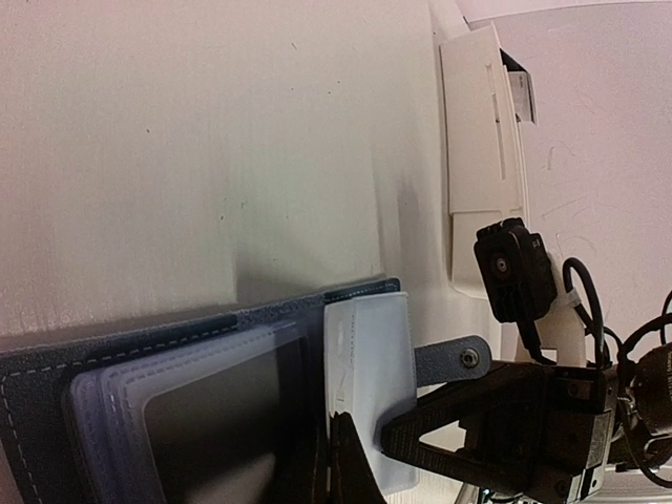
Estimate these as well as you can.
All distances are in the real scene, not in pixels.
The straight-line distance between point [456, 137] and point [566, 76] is 47.3 centimeters.
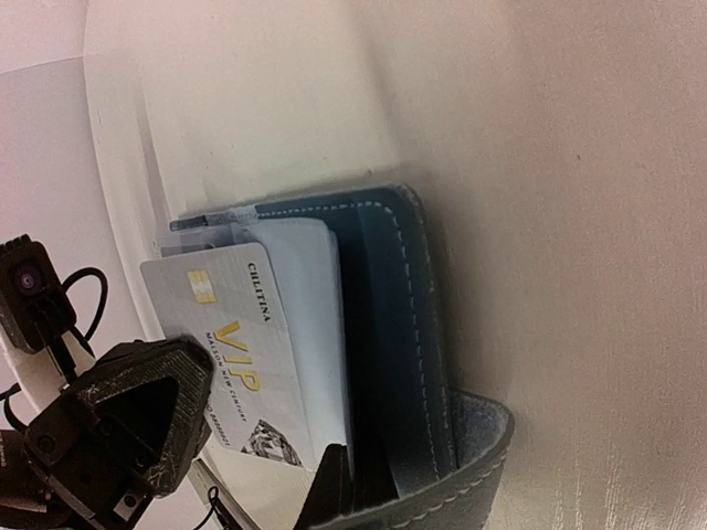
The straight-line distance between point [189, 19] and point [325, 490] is 15.2 centimeters.
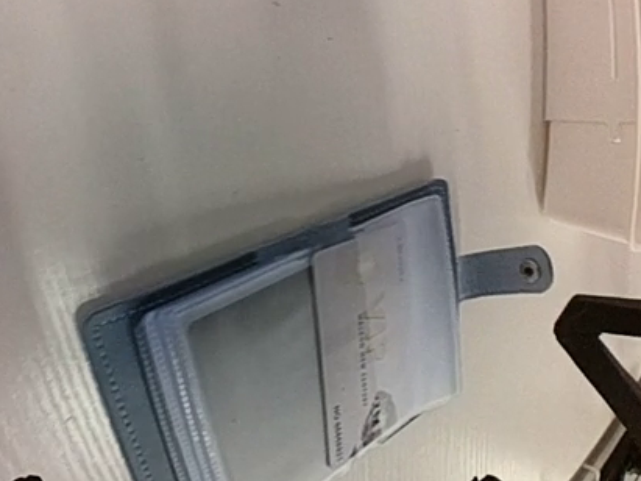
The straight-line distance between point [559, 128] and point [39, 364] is 28.9 centimeters.
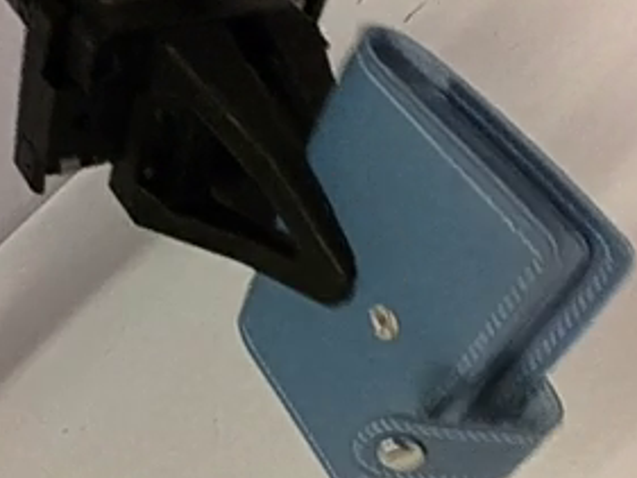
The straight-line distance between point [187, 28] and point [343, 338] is 9.0 centimeters.
